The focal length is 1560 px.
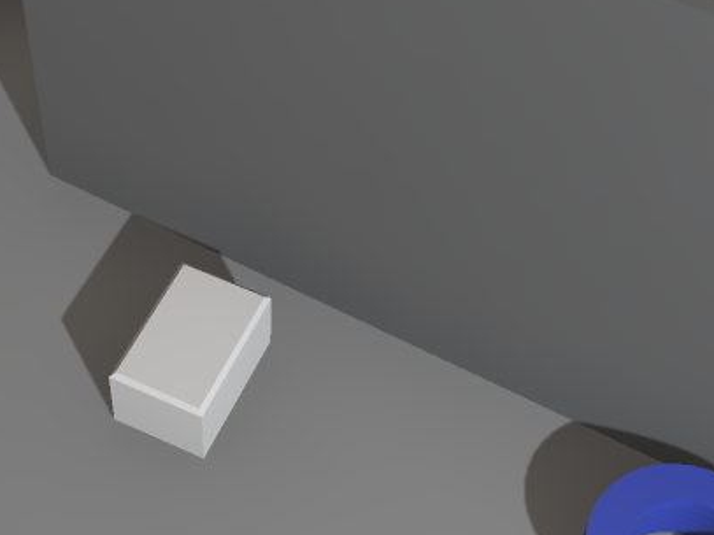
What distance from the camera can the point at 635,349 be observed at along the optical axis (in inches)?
16.87

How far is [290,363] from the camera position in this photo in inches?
18.66

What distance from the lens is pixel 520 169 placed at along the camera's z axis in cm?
39.6

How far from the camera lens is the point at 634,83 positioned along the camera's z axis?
1.165 feet

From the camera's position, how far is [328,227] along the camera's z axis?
455 mm

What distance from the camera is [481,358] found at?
46.8 cm
